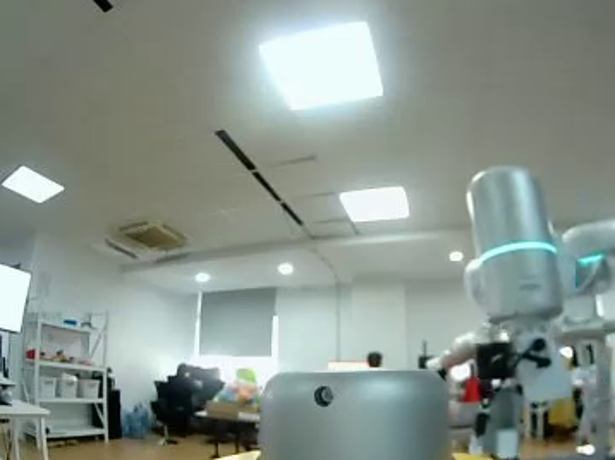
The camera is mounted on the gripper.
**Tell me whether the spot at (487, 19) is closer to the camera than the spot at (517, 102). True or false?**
True.

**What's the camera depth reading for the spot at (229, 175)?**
3.13 metres.

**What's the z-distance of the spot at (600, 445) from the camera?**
1.38 metres.

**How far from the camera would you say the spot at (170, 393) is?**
4.80 metres.

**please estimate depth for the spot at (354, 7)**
1.63 metres.

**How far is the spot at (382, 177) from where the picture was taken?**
3.14 metres.

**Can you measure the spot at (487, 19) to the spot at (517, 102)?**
0.75 metres.

